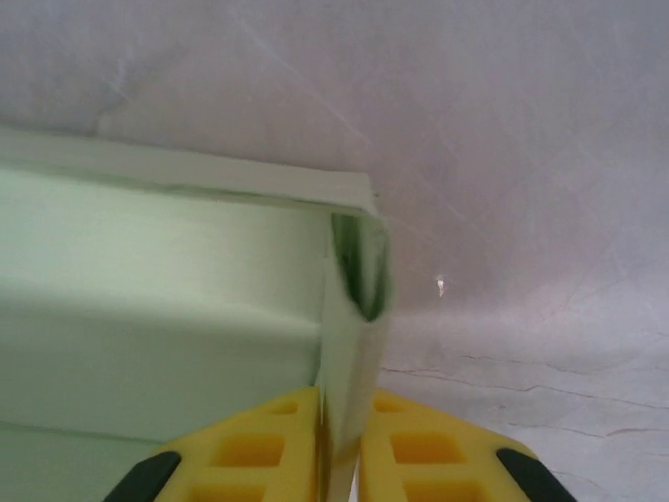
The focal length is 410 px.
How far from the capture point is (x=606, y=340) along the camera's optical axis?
108mm

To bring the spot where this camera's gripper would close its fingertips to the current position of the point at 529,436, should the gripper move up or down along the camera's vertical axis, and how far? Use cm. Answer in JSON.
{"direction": "down", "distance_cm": 2.3}

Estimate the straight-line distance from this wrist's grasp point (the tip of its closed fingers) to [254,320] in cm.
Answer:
3.0

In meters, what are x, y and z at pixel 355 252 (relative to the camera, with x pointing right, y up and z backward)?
(0.005, 0.000, -0.081)

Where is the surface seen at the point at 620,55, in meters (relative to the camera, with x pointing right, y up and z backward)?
(0.053, 0.036, -0.074)

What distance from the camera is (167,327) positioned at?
108mm

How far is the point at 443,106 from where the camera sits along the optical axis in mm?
80

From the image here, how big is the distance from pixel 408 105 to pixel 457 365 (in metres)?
0.073

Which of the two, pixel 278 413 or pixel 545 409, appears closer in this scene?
pixel 278 413

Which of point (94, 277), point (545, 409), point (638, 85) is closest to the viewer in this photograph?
point (638, 85)

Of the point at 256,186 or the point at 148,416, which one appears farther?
the point at 148,416

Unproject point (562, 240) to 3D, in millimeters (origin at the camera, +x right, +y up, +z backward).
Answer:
(54, 3, -94)

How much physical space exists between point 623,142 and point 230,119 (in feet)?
0.262

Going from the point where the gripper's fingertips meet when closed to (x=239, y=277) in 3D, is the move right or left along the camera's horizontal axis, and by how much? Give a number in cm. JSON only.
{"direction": "left", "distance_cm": 2.3}

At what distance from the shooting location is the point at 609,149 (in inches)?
3.27

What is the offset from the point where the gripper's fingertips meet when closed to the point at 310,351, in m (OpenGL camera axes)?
(-0.007, 0.008, -0.018)

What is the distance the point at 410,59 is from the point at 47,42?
6.9 cm

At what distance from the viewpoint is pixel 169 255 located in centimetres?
9.7

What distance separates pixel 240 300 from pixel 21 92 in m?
0.063

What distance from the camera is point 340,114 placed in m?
0.082

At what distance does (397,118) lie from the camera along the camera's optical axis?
0.082 metres

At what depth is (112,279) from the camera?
0.101m

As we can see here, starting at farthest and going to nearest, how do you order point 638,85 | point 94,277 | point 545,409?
point 545,409, point 94,277, point 638,85

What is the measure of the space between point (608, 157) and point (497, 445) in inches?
2.44

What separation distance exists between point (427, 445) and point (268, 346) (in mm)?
52

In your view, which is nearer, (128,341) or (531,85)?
(531,85)

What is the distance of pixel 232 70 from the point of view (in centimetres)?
7.8
